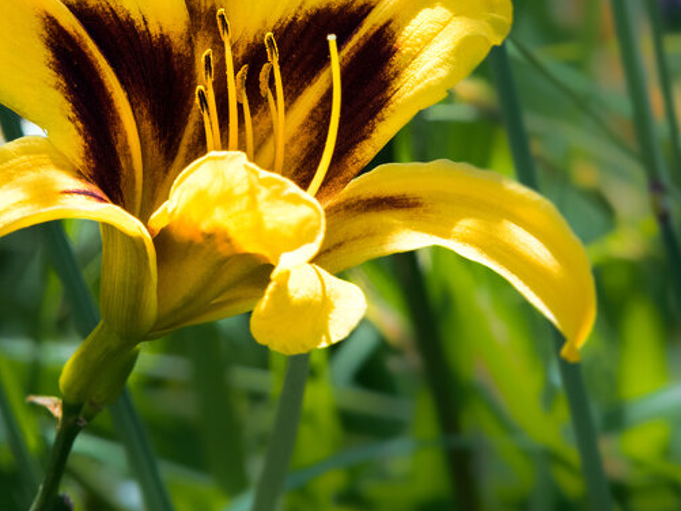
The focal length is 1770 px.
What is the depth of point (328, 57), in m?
0.28
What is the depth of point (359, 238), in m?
0.26
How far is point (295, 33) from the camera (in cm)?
28.1
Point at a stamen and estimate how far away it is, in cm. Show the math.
Pixel: (333, 116)
Edges: (317, 192), (336, 36)
Size in the image = √((336 - 317)² + (192 - 36)²) = 157 px
Physical size ≈ 2.3 cm
Depth = focal length · physical size / size in the image = 1770 · 2.3 / 157 = 25.9 cm
